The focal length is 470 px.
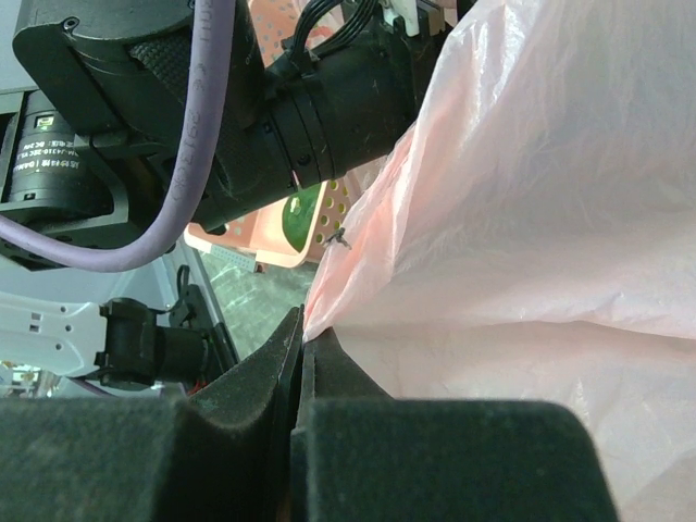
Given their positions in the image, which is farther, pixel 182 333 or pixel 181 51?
pixel 182 333

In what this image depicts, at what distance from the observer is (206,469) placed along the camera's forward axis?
1.59 inches

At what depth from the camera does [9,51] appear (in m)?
0.515

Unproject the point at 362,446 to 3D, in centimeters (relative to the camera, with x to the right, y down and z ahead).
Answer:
(0.1, 1.2, 3.1)

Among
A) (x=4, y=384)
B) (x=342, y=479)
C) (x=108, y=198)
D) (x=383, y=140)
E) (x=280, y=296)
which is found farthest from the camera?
(x=4, y=384)

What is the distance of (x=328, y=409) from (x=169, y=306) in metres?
0.663

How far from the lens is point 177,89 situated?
14.2 cm

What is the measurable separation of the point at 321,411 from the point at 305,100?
177mm

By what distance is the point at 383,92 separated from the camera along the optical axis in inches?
7.82

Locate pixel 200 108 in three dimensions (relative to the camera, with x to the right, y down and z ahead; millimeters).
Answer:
(-41, -43, 130)

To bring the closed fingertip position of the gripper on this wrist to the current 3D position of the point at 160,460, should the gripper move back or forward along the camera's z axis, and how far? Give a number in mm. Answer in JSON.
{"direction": "back", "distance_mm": 118}

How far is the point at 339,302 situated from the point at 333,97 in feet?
0.339

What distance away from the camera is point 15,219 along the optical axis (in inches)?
6.78

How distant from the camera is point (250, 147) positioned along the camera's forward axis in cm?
18.9

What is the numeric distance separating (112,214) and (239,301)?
0.379m

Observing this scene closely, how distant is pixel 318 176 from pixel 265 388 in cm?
14.6

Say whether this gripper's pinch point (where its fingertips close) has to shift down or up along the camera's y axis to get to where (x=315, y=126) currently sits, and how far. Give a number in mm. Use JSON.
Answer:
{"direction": "up", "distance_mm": 74}

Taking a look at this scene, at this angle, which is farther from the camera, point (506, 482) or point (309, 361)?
point (309, 361)

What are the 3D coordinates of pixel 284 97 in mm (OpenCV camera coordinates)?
(-26, -67, 191)

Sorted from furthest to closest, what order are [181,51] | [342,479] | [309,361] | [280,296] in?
[280,296], [181,51], [309,361], [342,479]

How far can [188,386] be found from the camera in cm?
55.4

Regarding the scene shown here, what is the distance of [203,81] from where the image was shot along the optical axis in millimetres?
128

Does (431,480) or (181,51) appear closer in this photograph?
(431,480)

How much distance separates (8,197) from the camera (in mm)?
173

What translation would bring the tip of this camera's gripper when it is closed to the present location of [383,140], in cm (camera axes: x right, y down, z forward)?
(2.8, -7.2, 6.4)

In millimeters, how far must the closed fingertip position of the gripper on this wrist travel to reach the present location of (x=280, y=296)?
362

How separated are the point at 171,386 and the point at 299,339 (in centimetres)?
52.8
